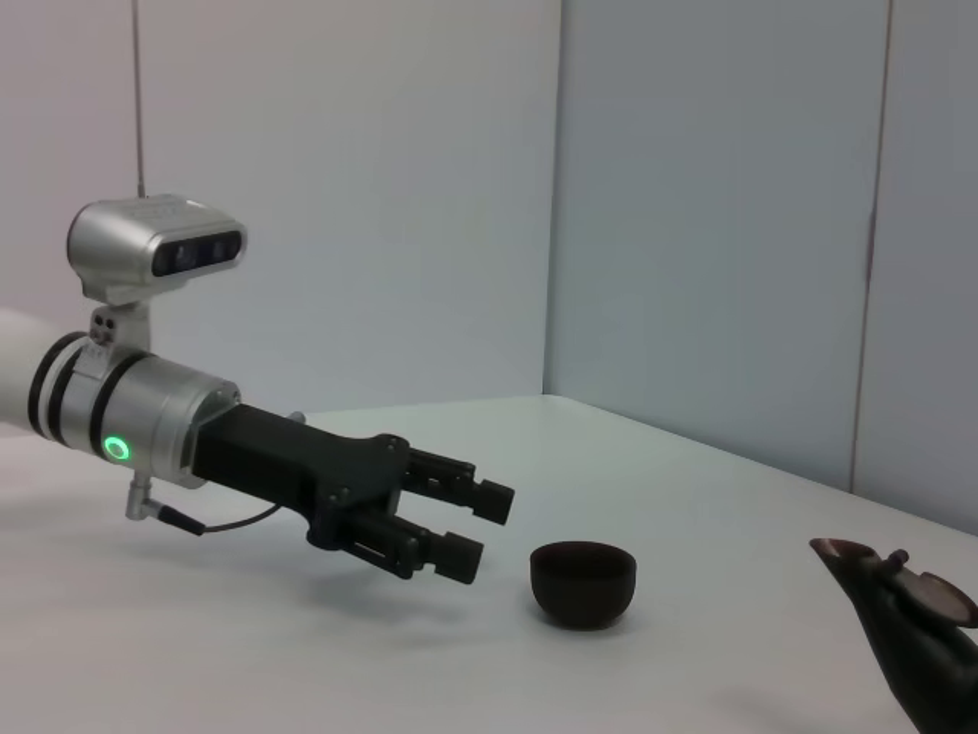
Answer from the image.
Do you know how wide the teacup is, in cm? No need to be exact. 5 centimeters.
